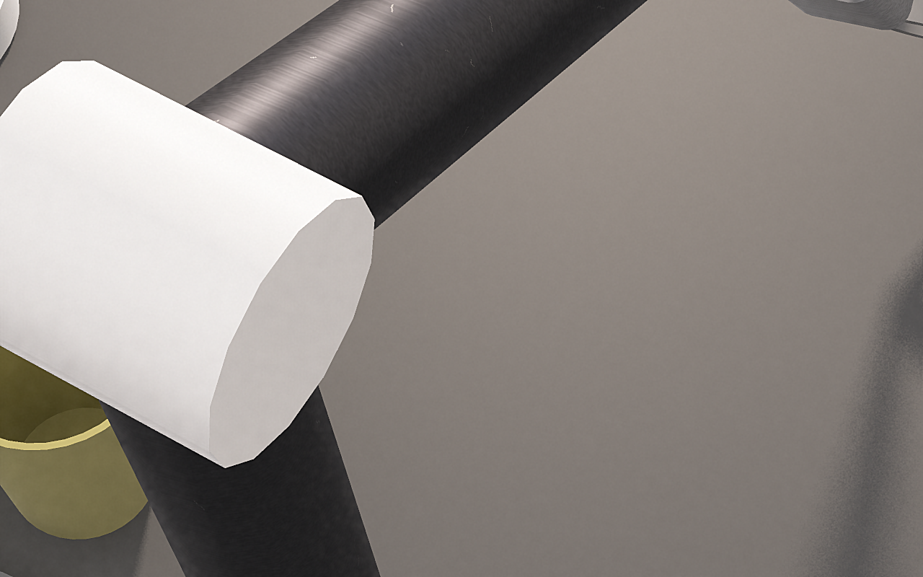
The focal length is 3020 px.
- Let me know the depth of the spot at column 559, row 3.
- About 0.770 m
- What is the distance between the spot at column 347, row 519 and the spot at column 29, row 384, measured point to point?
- About 0.496 m
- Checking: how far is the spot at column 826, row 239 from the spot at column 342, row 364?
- About 0.215 m
